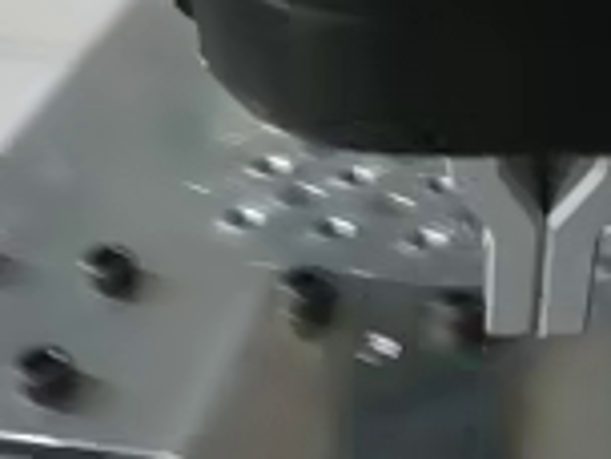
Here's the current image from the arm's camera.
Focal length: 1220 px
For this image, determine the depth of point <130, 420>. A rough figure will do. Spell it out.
Two hundred twenty millimetres.
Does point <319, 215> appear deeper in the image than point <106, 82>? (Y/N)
N.
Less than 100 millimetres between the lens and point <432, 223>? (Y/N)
N.
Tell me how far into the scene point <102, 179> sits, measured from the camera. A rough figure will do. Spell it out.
Two hundred eighty millimetres.
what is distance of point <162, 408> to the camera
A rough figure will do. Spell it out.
Two hundred twenty-one millimetres.
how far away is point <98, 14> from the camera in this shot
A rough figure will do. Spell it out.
One thousand five hundred ninety-eight millimetres.
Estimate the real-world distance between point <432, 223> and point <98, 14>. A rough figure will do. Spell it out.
One thousand three hundred ninety-five millimetres.
